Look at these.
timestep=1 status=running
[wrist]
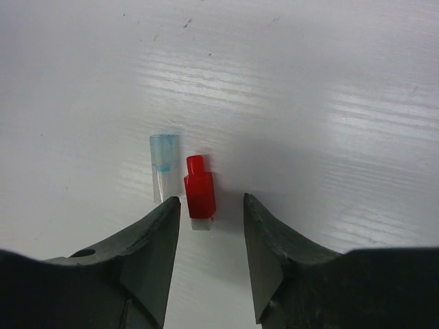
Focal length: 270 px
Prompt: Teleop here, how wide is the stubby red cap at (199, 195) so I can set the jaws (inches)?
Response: 0.6

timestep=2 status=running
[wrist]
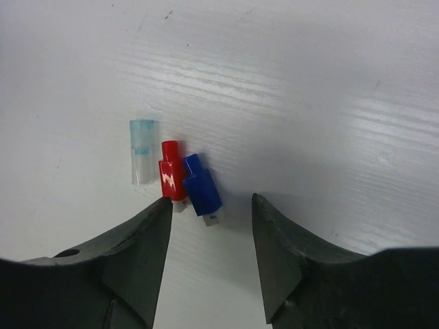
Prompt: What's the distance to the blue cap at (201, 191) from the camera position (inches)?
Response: 5.8

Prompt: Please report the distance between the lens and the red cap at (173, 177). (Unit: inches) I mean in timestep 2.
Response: 6.0

